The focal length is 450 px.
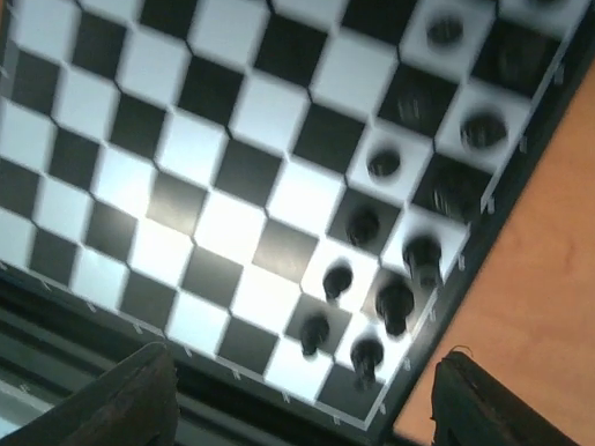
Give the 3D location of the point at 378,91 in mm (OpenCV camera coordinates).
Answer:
(38, -61, 209)

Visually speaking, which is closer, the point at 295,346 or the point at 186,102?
the point at 186,102

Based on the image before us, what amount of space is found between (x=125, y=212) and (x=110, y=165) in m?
0.026

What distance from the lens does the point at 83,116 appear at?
0.242 m

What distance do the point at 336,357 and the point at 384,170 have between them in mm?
107

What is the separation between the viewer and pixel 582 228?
8.78 inches

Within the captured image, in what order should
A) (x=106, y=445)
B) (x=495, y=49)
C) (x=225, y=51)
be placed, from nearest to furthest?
(x=106, y=445)
(x=495, y=49)
(x=225, y=51)

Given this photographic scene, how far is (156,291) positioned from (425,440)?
0.183m

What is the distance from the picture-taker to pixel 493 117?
7.88 inches

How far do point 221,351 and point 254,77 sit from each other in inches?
6.07

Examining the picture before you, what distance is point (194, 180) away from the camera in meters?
0.239

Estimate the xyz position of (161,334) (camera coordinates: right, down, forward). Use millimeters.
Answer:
(-81, 66, 270)

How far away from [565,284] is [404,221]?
0.093 meters

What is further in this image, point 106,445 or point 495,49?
point 495,49

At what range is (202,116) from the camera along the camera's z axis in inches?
9.00

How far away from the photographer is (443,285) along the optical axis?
227 mm

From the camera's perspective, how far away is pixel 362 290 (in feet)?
0.776

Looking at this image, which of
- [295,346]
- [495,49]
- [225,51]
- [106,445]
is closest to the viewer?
[106,445]

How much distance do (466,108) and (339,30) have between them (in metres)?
0.068

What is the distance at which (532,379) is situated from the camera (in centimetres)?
24.9

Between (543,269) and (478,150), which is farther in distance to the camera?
(543,269)

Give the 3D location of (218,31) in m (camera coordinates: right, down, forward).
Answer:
(-0.038, -0.092, 0.216)

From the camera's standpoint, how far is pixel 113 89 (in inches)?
9.23
